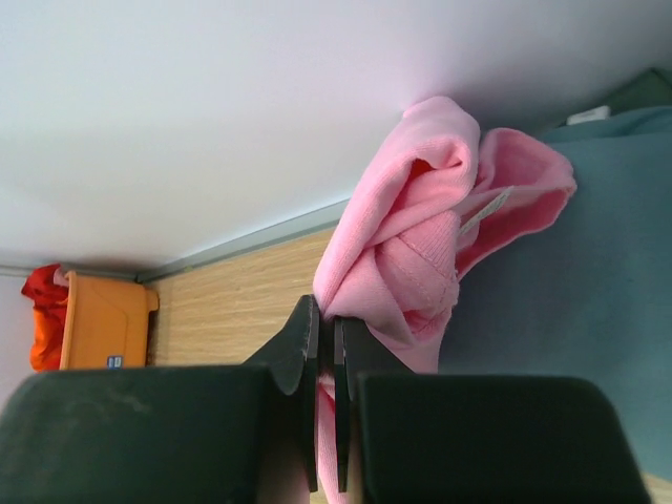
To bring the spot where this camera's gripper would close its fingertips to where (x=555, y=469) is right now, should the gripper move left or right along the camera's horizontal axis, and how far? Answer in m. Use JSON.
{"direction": "right", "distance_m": 0.019}

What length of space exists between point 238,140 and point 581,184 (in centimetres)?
26.5

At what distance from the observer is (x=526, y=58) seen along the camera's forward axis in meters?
0.25

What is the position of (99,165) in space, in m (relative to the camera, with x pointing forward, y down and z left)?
(0.402, -0.085, 0.235)

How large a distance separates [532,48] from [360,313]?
0.21 m

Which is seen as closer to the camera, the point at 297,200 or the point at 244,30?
the point at 244,30

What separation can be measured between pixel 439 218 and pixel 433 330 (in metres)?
0.04

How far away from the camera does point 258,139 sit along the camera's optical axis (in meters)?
0.35

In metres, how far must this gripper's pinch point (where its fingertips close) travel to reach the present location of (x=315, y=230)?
0.40

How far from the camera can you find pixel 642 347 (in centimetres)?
23.6

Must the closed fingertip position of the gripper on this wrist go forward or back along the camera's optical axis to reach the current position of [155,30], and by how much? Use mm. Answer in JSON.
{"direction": "forward", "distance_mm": 76}

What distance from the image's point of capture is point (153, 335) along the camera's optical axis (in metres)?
0.89

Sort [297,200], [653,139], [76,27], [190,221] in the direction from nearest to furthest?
1. [76,27]
2. [653,139]
3. [297,200]
4. [190,221]

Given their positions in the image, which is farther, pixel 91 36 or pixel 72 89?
pixel 72 89

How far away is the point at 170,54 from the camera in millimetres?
244

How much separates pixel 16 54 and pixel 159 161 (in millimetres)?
156

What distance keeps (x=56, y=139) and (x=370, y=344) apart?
1.225ft

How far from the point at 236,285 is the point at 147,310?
0.32 m

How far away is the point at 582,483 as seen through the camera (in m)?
0.03

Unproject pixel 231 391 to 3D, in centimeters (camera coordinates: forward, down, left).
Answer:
(4.2, 1.4, 1.1)

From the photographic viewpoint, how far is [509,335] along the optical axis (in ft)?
0.94

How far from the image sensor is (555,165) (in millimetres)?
260

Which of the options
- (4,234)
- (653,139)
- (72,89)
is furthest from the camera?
(4,234)

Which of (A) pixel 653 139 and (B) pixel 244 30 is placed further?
(A) pixel 653 139

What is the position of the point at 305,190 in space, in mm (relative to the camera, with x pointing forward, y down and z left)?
(474, -70, 37)

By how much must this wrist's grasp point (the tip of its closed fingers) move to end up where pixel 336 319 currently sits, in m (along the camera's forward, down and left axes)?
(-0.033, 0.001, -0.002)

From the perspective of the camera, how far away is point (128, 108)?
0.30 m
